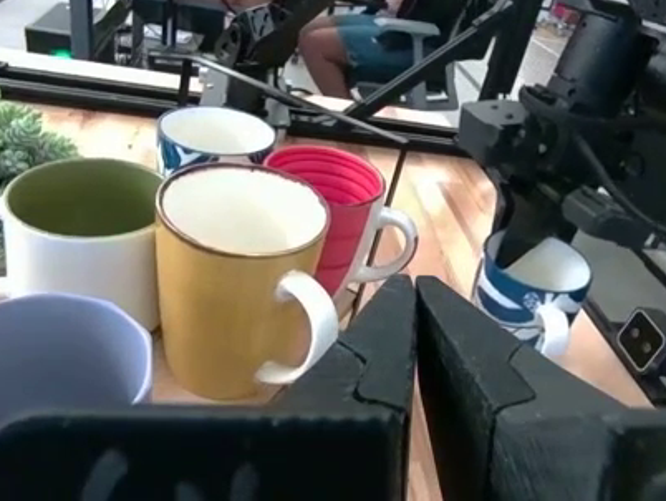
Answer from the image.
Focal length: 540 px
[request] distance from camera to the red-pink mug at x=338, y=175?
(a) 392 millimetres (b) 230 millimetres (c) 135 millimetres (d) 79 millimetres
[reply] a
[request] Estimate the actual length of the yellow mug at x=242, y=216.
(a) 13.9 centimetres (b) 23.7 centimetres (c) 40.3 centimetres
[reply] a
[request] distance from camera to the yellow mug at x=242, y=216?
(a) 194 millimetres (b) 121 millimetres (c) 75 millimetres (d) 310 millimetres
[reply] d
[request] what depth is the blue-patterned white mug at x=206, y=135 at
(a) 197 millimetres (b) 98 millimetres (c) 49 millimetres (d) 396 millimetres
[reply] d
